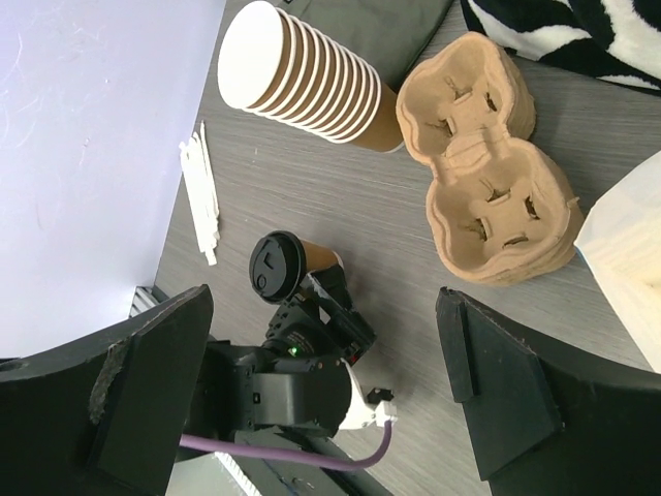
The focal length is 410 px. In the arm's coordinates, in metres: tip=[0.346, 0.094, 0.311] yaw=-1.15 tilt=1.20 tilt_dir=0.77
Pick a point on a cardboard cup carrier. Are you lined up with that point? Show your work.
Cardboard cup carrier: pixel (503, 214)
Where the gripper would land if it went straight down: (541, 314)
Error right in the image ≈ -0.012 m
Error up in the image ≈ 0.086 m
Image right, in the arm's axes = (cos(yaw), sin(yaw)) = (cos(-1.15), sin(-1.15)) = (0.408, -0.913)
Image up, in the arm's axes = (-sin(yaw), cos(yaw)) = (0.913, 0.408)
Move = error right * image right + error up * image up = -0.012 * (0.408, -0.913) + 0.086 * (0.913, 0.408) = (0.074, 0.046) m
Goal = tip + move = (0.346, 0.094) + (0.074, 0.046) = (0.420, 0.140) m
Distance to move = sqrt(0.074^2 + 0.046^2) = 0.087 m
Lined up (within 0.02 m)? 0.087 >= 0.02, so no
